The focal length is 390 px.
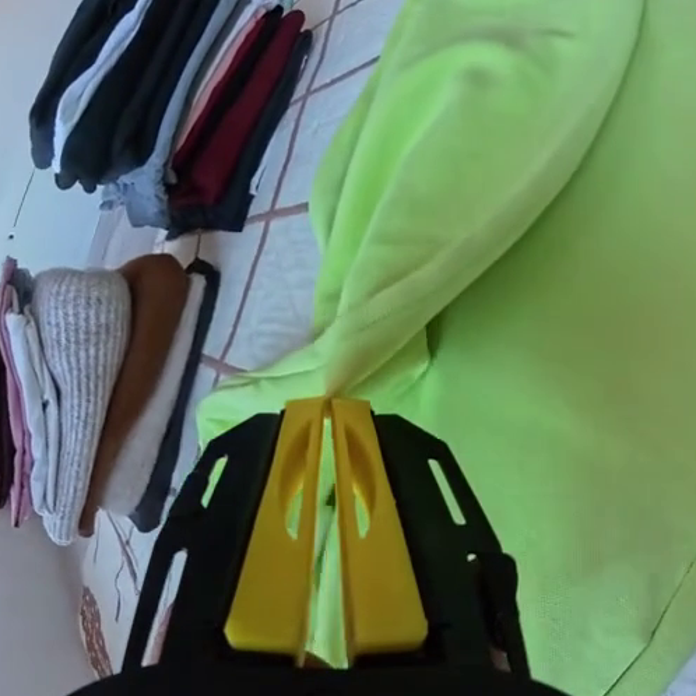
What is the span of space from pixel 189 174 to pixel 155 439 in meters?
0.417

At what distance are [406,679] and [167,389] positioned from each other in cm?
58.2

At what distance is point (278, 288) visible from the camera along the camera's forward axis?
49.1 cm

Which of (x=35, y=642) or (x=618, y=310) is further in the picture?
(x=35, y=642)

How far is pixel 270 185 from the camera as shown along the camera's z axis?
1.897 ft

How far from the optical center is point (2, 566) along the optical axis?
1089 millimetres

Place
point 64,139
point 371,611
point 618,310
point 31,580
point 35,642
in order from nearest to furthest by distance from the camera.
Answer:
point 371,611 < point 618,310 < point 64,139 < point 35,642 < point 31,580

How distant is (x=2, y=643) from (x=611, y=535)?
5.450 feet

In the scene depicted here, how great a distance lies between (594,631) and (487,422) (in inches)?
5.70

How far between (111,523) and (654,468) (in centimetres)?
100.9

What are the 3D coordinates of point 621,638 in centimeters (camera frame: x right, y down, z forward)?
(15.8, 15.0, 14.8)

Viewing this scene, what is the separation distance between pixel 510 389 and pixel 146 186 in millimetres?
532

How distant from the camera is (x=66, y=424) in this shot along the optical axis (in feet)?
1.474

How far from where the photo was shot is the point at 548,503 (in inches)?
8.00

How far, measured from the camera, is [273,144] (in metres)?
0.609

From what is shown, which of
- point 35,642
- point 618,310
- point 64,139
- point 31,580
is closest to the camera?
point 618,310

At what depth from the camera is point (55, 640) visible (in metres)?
0.867

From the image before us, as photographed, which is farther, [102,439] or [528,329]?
[102,439]

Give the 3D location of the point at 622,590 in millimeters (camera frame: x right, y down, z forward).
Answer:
(156, 124, 159)

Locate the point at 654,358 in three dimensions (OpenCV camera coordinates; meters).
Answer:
(0.176, -0.001, 0.188)

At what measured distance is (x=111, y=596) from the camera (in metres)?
0.704

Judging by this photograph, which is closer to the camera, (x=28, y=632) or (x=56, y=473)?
(x=56, y=473)

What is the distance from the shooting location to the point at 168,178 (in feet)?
1.671
